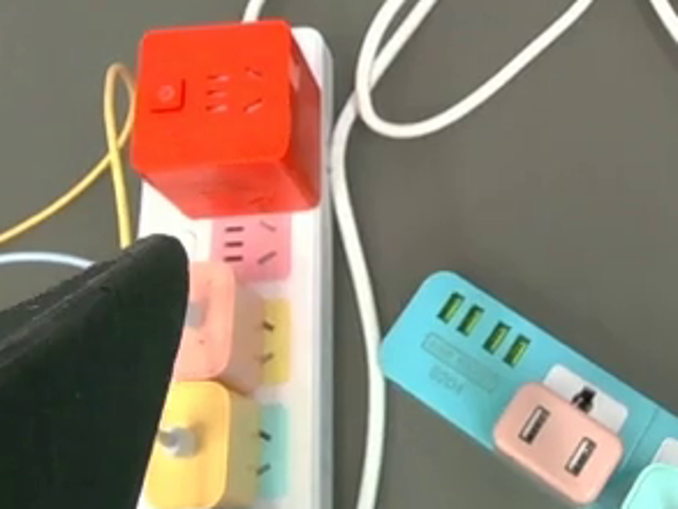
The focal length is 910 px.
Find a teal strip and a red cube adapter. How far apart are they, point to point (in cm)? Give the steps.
Teal strip: pixel (466, 345), depth ≈ 35.9 cm
Red cube adapter: pixel (223, 119), depth ≈ 33.7 cm
Difference in the image plane ≈ 12.7 cm
Depth difference = 35.9 - 33.7 = 2.2 cm
Distance = √(difference in the image plane² + depth difference²) = √(12.7² + 2.2²) = 12.9 cm
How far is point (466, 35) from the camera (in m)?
0.45
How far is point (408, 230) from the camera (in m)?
0.41
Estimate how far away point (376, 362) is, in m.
0.38
